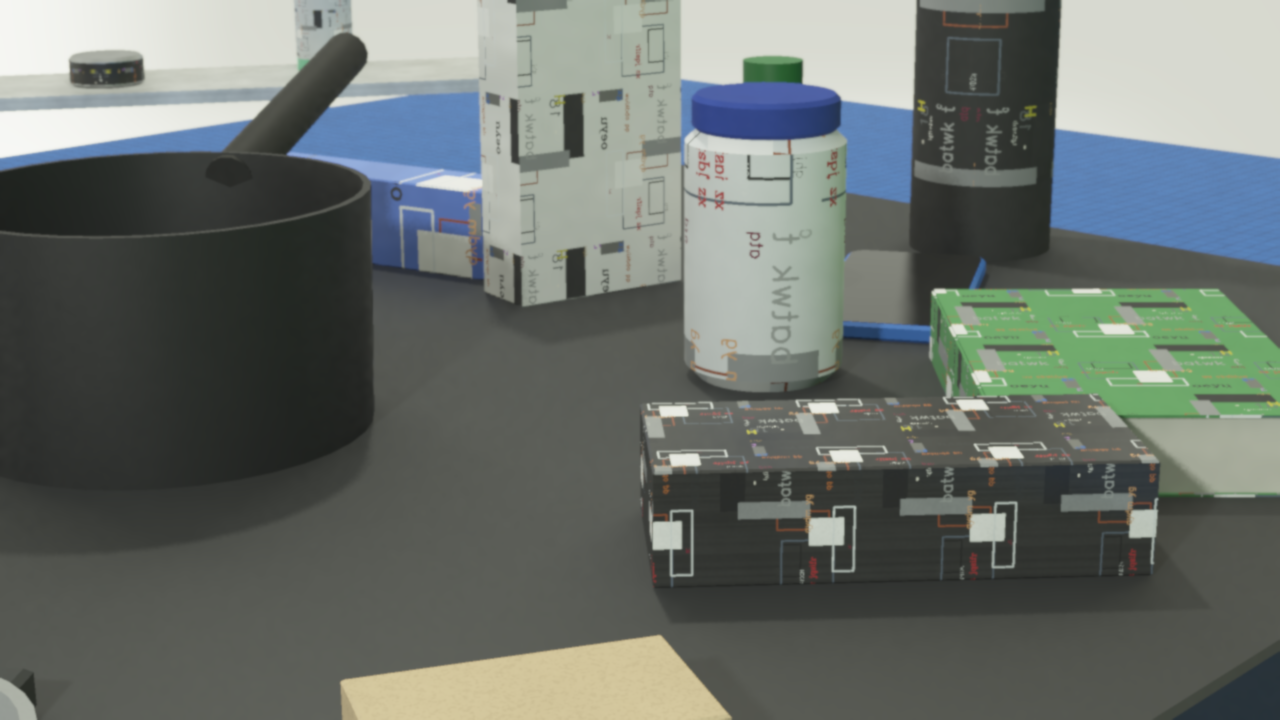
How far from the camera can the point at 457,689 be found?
0.543 metres

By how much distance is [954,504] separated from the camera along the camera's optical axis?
667 millimetres

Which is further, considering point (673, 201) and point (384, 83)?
point (384, 83)

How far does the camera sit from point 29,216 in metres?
0.869

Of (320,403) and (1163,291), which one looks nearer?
(320,403)

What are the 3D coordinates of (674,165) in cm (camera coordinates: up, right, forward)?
(9.7, 1.7, 104.4)

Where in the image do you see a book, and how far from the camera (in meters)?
[1137, 365], 0.802 meters

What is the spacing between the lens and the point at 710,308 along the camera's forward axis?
87.0 cm

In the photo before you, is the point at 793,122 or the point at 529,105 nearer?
the point at 793,122

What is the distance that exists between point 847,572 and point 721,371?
21.5cm

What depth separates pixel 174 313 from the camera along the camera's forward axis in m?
0.746

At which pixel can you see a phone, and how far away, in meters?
(900, 291), 1.007 meters

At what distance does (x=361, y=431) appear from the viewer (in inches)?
32.41

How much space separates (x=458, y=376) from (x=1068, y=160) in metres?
4.637

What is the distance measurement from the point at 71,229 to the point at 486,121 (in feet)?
0.720

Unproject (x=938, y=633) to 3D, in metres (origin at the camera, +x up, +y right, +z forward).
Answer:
(-0.083, 0.091, 0.634)

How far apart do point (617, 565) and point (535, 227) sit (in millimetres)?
347

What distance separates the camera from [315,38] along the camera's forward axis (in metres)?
2.491

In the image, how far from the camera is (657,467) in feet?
2.173
